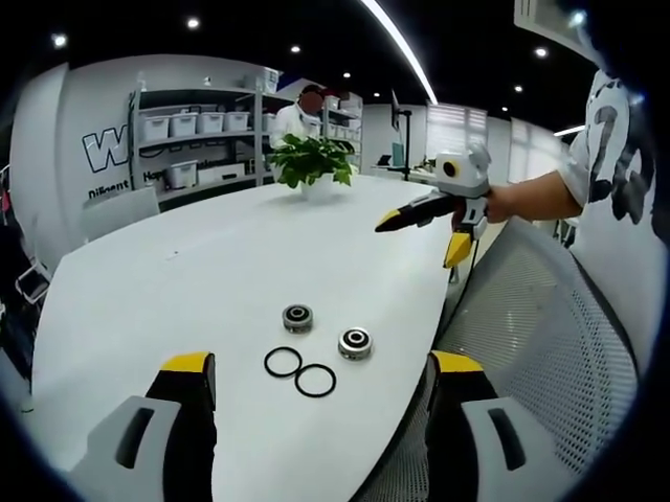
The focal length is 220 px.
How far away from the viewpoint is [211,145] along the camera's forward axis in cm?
233.3

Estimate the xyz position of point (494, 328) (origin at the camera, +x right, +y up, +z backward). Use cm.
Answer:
(19.6, -8.8, -20.1)

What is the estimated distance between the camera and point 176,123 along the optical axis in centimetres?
143.3

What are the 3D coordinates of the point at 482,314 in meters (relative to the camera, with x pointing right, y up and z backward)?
(0.209, -0.081, -0.246)

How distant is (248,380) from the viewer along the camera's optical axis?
210mm

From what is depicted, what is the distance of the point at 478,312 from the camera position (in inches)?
10.06

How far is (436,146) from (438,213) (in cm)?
556.6

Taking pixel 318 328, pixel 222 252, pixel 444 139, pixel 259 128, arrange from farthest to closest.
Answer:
1. pixel 444 139
2. pixel 259 128
3. pixel 222 252
4. pixel 318 328

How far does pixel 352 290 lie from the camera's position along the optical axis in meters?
0.376

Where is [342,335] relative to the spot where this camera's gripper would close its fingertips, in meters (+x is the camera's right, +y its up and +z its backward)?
(0.012, -0.039, -0.144)

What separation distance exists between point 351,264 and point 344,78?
4963mm

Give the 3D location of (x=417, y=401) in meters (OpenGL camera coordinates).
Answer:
(0.100, -0.168, -0.201)

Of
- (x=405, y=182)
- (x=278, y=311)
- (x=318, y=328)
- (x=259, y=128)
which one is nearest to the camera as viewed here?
(x=318, y=328)

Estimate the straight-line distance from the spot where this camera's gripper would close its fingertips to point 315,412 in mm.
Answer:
121

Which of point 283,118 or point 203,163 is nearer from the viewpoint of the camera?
point 283,118

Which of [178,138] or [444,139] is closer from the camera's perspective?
[178,138]

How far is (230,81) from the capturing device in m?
2.100

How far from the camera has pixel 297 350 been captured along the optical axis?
0.838ft

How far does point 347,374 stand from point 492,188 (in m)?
0.341

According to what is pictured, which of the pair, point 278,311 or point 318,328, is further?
point 278,311

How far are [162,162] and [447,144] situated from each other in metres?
5.687

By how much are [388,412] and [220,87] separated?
275.2 centimetres

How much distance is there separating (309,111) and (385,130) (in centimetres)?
439.2

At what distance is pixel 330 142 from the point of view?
2.991 feet

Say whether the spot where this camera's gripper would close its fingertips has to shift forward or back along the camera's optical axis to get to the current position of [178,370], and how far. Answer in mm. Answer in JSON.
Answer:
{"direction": "back", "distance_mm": 40}

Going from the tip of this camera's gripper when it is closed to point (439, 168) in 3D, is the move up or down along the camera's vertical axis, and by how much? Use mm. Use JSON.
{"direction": "up", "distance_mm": 188}

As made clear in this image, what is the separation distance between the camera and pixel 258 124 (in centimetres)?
220.3
